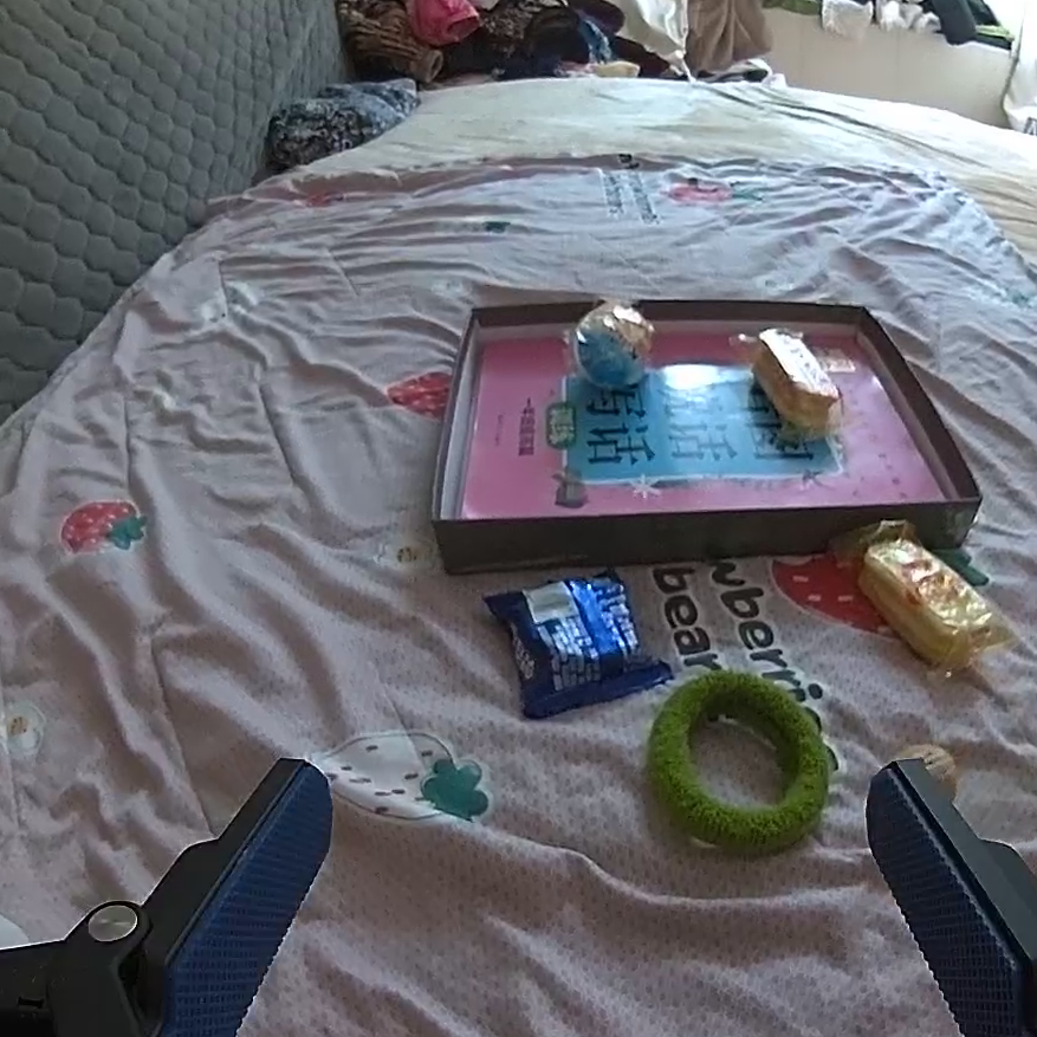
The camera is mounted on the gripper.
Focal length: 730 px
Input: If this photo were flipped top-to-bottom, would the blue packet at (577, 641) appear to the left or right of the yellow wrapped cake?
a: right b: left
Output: b
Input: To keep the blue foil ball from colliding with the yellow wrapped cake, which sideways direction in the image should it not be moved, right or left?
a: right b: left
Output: a
